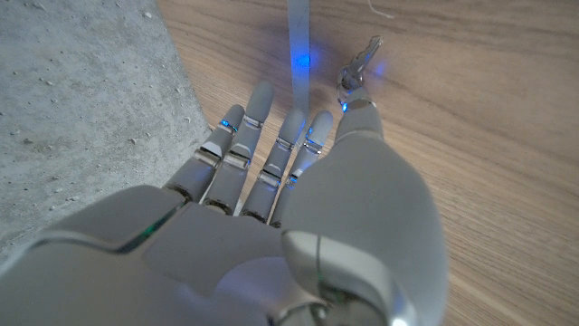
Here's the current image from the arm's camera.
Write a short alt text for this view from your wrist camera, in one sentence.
A grey robotic hand with glowing blue lights reaches over a wood-grain surface beside rough grey concrete.
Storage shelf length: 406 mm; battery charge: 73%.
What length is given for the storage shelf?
The storage shelf's length is given as 406 mm.
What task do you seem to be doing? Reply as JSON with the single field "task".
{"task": "handling a small metal key"}
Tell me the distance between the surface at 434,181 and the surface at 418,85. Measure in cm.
7.1
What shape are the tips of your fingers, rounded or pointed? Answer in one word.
Rounded
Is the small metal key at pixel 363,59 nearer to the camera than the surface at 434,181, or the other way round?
small metal key at pixel 363,59
